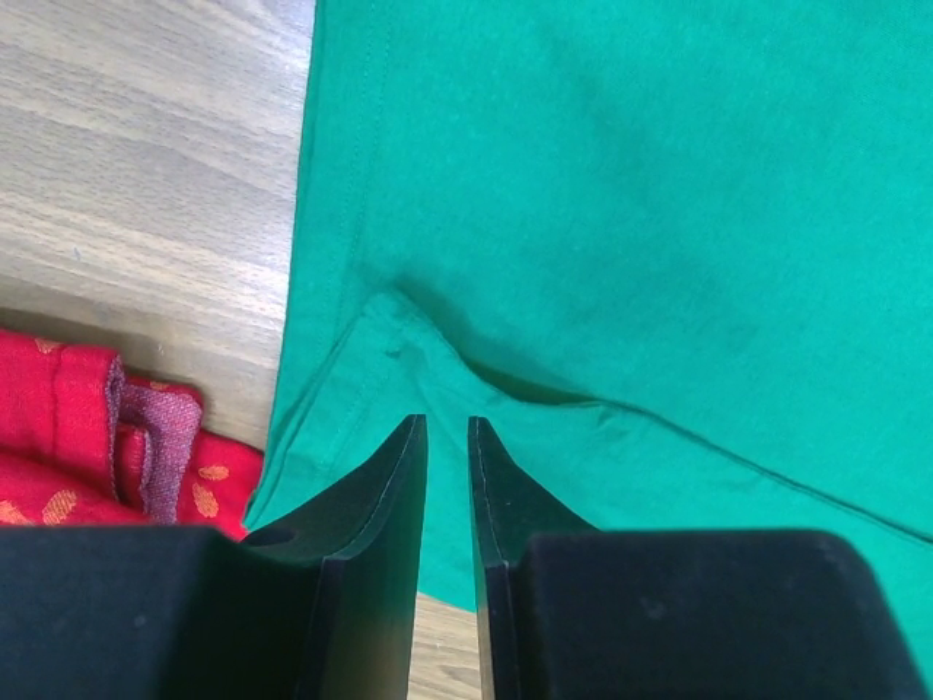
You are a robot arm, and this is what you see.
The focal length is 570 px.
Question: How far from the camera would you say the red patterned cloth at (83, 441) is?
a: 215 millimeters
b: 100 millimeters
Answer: a

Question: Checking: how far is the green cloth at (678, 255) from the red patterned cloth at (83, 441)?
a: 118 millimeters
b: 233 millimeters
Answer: b

